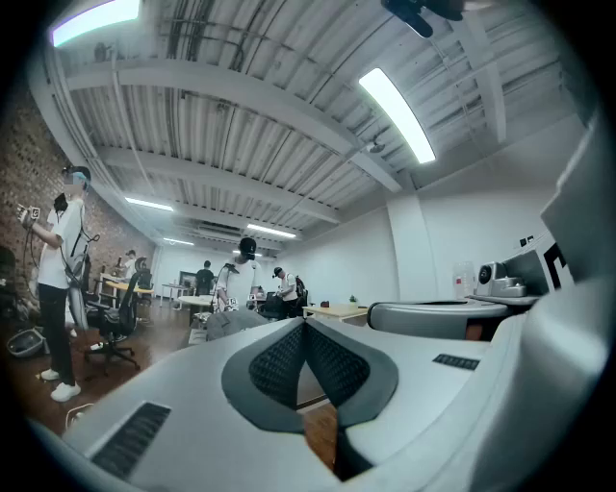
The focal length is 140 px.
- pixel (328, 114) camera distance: 139.9 centimeters.
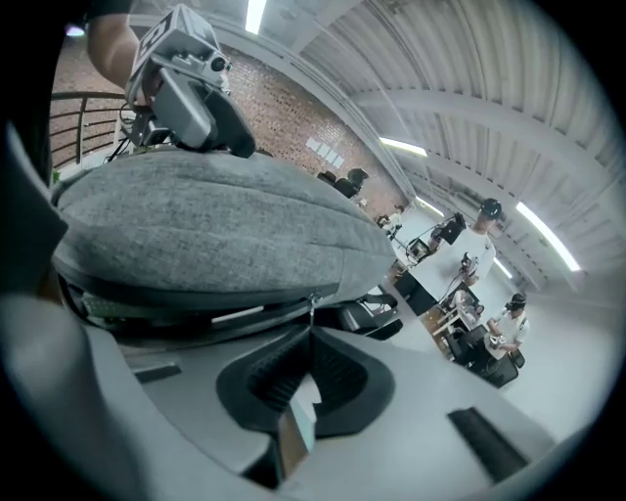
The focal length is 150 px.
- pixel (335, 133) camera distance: 303.7 centimeters.
